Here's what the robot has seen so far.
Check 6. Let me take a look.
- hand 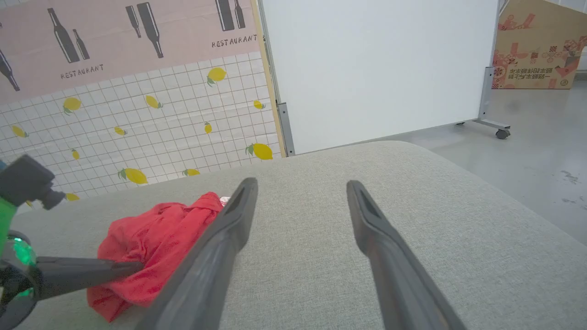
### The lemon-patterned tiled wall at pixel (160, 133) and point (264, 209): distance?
That's roughly 32.1 inches.

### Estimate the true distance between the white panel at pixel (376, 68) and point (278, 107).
Roughly 19.6 inches.

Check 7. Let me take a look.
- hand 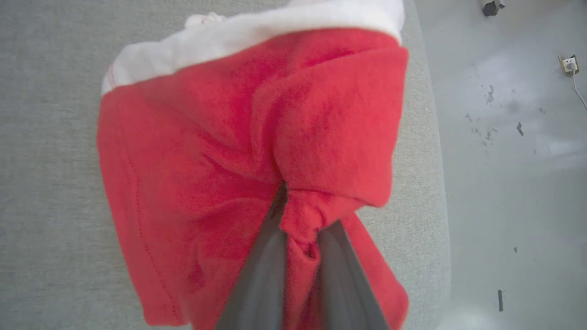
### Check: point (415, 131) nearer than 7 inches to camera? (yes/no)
no

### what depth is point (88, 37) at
Point (88, 37) sits about 5.4 inches away.

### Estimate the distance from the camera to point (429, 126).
The camera is 9.6 inches from point (429, 126).

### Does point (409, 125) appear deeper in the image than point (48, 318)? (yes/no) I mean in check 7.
yes

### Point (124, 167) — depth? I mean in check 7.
Its depth is about 4.8 inches.

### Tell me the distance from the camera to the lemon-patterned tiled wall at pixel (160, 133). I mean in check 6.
37.2 inches from the camera.

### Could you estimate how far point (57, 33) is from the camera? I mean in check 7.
Around 5.2 inches.

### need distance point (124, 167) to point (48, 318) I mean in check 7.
3.6 inches

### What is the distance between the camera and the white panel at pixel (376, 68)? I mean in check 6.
Roughly 41.8 inches from the viewpoint.

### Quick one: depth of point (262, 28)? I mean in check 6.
33.2 inches, roughly.

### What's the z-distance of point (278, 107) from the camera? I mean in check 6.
39.7 inches.

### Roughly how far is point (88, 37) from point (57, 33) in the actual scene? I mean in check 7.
It's about 0.7 inches.

